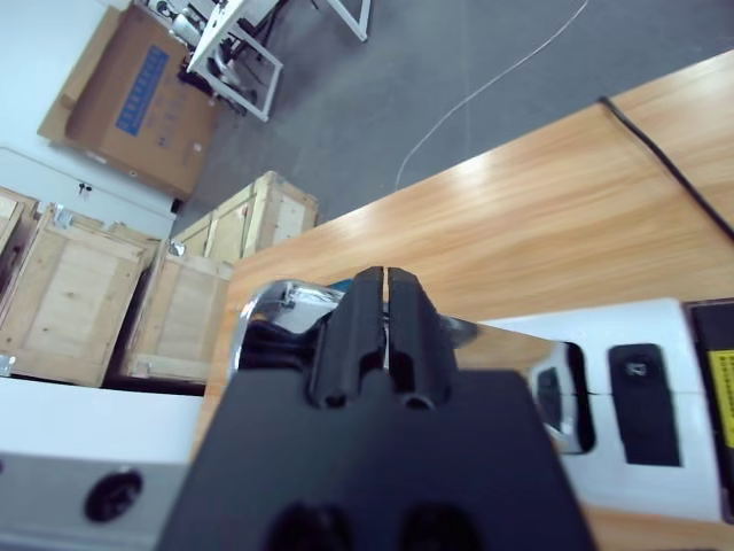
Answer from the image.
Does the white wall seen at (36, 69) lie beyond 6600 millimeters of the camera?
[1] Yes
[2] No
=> 2
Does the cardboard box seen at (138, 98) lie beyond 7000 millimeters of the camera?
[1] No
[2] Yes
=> 1
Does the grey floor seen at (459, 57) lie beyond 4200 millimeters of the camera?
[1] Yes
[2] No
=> 2
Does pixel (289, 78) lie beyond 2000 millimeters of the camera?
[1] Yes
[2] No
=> 1
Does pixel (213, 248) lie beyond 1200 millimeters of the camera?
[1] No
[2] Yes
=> 2
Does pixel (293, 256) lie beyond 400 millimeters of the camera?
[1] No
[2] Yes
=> 2
